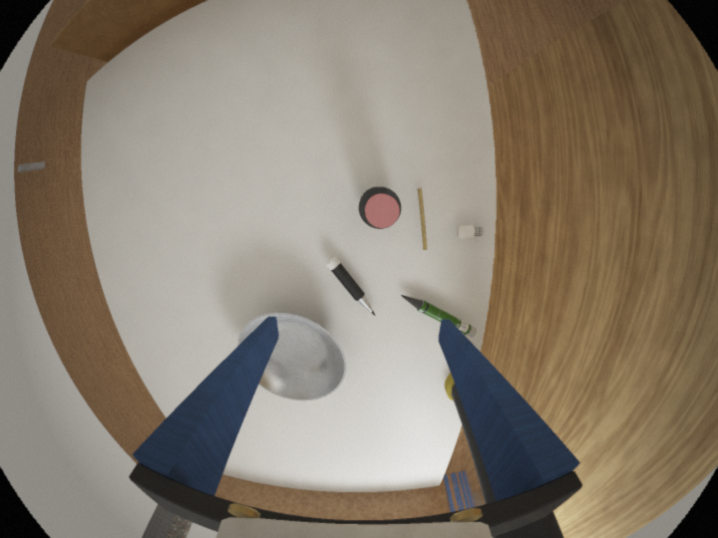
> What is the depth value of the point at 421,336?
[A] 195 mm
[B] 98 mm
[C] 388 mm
C
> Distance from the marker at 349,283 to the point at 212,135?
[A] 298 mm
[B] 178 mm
A
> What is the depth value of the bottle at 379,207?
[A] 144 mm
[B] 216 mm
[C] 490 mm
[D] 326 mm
B
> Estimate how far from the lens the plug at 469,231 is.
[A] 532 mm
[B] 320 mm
B
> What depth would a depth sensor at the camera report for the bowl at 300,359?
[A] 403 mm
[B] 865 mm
A
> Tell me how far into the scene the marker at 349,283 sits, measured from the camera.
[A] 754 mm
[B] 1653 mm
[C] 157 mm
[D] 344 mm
D
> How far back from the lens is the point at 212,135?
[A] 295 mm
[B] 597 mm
A
